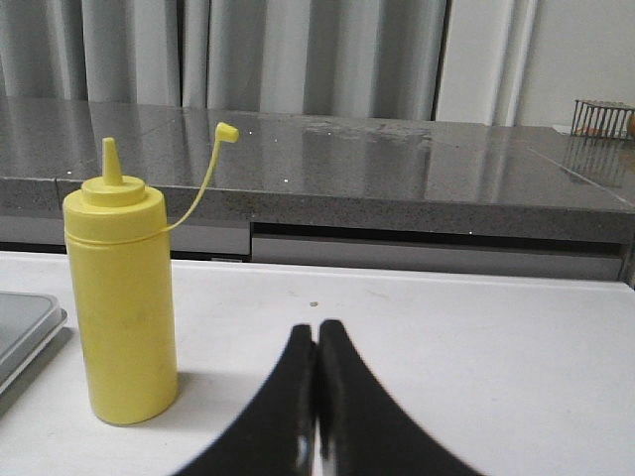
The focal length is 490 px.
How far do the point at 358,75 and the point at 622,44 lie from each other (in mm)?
564

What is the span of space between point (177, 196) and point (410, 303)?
0.960 feet

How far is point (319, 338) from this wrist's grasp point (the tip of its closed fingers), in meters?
0.015

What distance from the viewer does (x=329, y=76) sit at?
1.143 meters

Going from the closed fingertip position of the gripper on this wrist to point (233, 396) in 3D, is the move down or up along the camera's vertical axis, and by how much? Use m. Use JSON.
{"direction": "down", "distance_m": 0.101}

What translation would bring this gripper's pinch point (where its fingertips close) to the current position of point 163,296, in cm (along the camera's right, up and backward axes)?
(-10.6, -1.5, -21.6)

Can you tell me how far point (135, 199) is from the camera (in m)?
0.310

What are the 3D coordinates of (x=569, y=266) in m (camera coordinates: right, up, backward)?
(0.312, -0.049, -0.603)

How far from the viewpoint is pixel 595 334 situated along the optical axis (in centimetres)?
49.1

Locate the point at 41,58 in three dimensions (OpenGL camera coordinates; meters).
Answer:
(-0.628, 0.387, -1.132)

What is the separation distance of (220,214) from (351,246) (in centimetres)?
16.3

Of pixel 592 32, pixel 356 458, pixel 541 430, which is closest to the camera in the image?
pixel 356 458

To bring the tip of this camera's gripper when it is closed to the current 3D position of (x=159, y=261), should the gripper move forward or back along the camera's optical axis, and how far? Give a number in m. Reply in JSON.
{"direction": "forward", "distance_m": 0.206}

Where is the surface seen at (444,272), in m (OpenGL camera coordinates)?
(0.162, -0.057, -0.612)

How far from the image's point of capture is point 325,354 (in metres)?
0.095

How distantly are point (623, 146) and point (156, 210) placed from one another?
95.6 cm

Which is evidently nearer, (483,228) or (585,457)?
(585,457)

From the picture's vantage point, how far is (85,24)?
107.5 centimetres

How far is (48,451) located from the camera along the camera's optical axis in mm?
325

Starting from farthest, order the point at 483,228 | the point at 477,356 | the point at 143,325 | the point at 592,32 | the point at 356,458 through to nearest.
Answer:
the point at 592,32
the point at 483,228
the point at 477,356
the point at 143,325
the point at 356,458

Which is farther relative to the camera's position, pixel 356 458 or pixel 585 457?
pixel 585 457

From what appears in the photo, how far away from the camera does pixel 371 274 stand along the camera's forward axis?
1.933ft

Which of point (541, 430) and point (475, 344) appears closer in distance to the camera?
point (541, 430)

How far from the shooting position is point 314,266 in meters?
0.603

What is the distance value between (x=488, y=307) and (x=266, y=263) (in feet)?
0.871

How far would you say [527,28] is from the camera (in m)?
1.025
